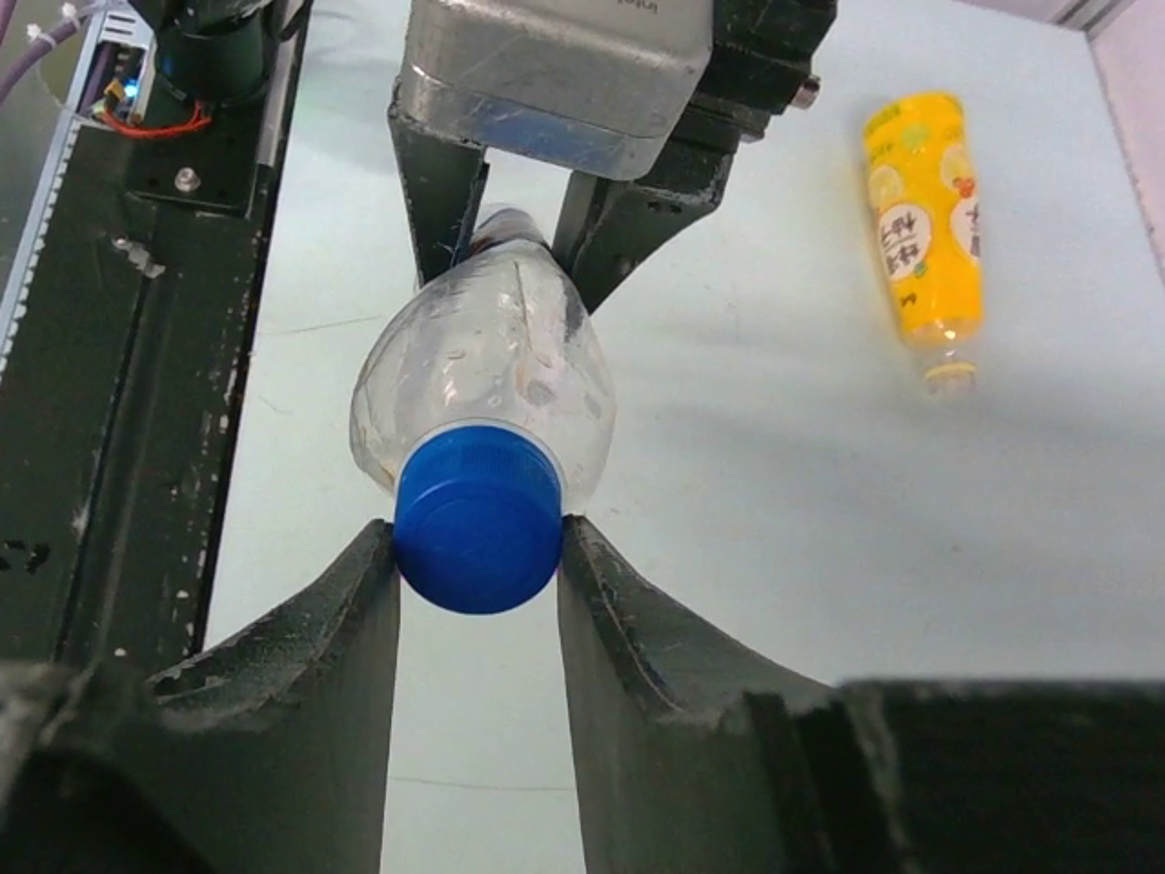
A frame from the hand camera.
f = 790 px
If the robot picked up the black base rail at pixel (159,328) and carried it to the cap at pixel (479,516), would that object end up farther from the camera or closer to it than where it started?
closer
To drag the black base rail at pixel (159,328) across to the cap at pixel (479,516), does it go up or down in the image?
down
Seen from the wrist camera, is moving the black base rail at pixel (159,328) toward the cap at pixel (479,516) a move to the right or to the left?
right
